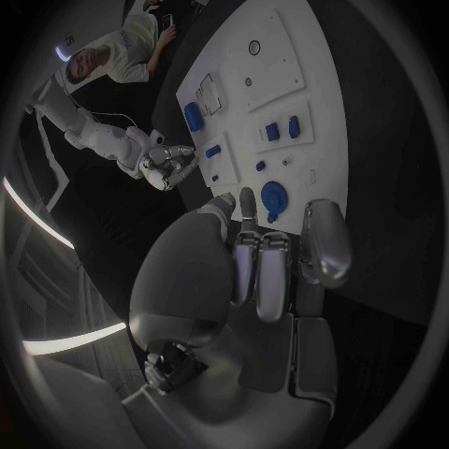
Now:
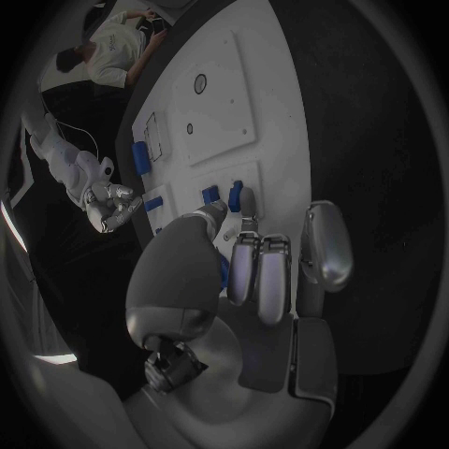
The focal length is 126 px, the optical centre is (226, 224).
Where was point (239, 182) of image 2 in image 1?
[295, 117]
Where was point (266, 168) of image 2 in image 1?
[313, 106]
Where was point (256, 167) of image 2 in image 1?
[307, 105]
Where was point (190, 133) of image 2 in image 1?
[249, 85]
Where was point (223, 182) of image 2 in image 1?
[281, 119]
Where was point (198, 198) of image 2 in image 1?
[258, 136]
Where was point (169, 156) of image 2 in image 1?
[226, 108]
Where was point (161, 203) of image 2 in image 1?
[219, 150]
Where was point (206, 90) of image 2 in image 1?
[260, 52]
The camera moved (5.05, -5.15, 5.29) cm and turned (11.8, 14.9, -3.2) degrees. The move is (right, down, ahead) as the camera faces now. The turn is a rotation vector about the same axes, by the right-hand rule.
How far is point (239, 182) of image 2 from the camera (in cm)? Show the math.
In image 1: (295, 117)
Lens distortion: too large to triangulate
Estimated depth ≈ 13.7 cm
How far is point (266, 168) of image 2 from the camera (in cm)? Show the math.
In image 1: (313, 106)
Lens distortion: too large to triangulate
Estimated depth ≈ 12.7 cm
